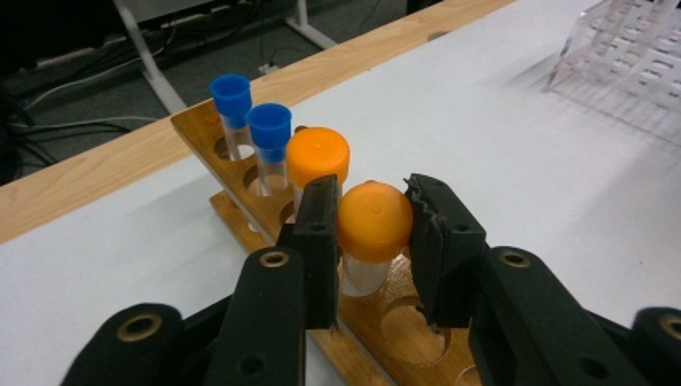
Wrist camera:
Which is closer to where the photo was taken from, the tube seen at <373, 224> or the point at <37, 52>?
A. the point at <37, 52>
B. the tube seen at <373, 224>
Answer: B
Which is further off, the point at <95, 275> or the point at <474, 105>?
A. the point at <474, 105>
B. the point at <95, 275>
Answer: A
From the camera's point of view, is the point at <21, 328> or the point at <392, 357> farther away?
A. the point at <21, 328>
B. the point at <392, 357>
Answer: A
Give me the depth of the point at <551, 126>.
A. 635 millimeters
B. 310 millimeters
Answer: B
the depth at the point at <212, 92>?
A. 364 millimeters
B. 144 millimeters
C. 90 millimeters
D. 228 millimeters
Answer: B
